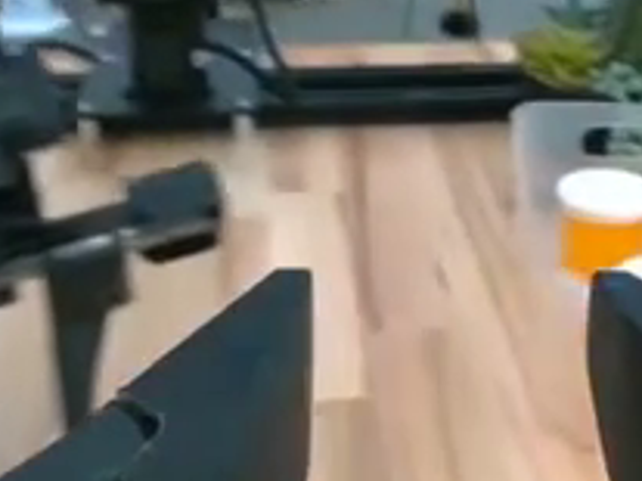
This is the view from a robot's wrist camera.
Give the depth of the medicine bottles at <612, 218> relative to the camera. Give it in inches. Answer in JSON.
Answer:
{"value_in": 17.8}
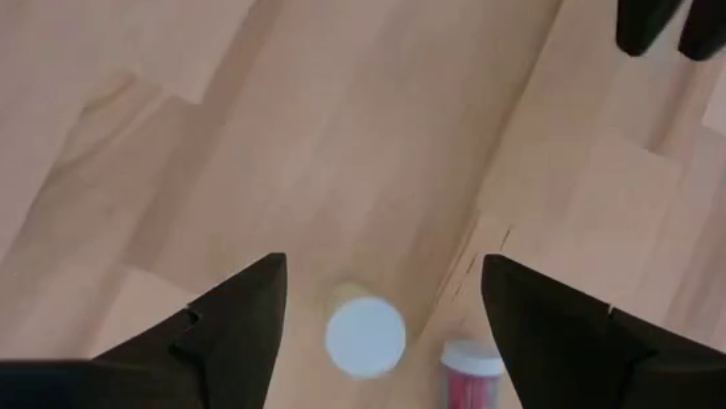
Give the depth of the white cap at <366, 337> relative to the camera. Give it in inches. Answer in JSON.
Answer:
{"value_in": 5.3}
